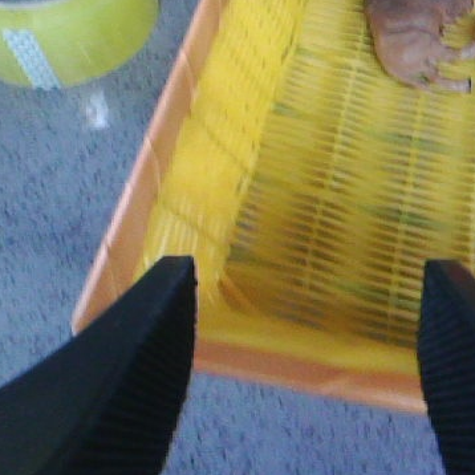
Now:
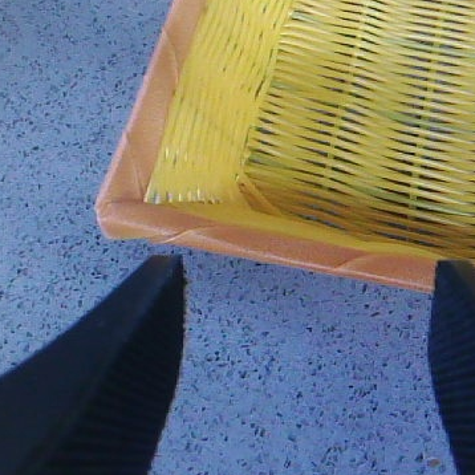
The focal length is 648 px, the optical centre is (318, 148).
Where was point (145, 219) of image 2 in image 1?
hidden
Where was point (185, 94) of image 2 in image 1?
[166, 199]
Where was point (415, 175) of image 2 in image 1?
[396, 273]
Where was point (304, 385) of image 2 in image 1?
out of view
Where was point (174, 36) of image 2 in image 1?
[157, 141]
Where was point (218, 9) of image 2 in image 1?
[201, 111]
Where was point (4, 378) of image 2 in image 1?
on the gripper
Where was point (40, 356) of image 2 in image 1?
on the gripper
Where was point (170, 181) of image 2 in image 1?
hidden
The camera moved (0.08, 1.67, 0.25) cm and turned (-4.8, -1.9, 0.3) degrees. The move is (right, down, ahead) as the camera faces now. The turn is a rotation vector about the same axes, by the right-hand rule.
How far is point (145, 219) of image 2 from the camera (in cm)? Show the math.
Same point in image 1: hidden, so can't triangulate
Depth by eye ≈ 18.9 cm
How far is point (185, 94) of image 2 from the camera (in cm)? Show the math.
Same point in image 1: (166, 199)
Lens distortion: small
Without the rotation = (166, 199) rotated by (4.8, 1.9, -0.3) degrees = (189, 145)
Parallax in y = 145 − 94 = 51 px
Pixels from centre = 145 − 148 = -3 px
Depth = (focal length × move down − pixels from centre × move ahead) / parallax = (648 × 1.67 − (-3) × 0.25) / 51 = (1082.16 − (-0.75)) / 51 = 1082.91 / 51 = 21.2 cm
